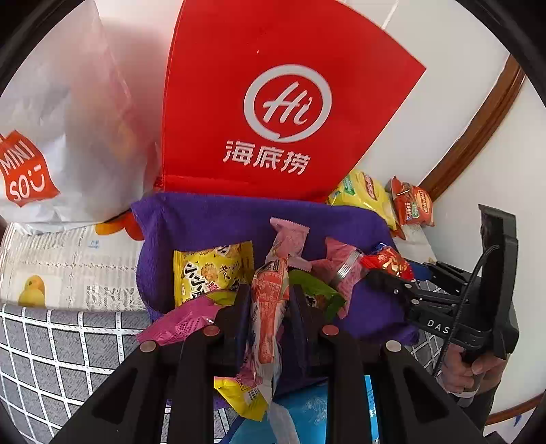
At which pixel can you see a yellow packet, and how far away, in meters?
[208, 270], 0.174 meters

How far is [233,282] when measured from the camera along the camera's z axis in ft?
0.563

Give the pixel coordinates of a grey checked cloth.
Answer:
[51, 352]

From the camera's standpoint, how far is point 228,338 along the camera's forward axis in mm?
74

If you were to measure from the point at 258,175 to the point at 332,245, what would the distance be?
126mm

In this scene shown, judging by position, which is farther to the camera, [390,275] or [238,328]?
[390,275]

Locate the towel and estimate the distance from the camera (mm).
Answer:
(191,219), 224 mm

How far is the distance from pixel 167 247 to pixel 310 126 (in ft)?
0.620

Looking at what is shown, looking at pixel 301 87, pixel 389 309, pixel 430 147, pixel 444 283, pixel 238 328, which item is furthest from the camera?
pixel 430 147

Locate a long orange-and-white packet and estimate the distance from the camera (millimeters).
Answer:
[270,307], 107 millimeters

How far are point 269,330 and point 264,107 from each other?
0.177 meters

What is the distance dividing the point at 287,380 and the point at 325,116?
24.8 centimetres

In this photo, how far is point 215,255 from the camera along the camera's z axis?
0.174 m

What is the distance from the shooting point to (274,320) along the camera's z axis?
0.331 ft

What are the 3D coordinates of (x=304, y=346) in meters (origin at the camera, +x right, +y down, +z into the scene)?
(0.013, 0.041, 0.071)

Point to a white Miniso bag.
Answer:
(58,137)

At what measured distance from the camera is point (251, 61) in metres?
0.123

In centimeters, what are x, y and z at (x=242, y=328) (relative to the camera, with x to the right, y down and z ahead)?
(-1.1, 3.9, 8.2)

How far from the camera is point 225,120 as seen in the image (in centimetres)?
16.9

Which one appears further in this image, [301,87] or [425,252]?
[425,252]

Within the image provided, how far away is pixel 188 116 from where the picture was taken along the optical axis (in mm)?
156

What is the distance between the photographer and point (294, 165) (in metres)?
0.229
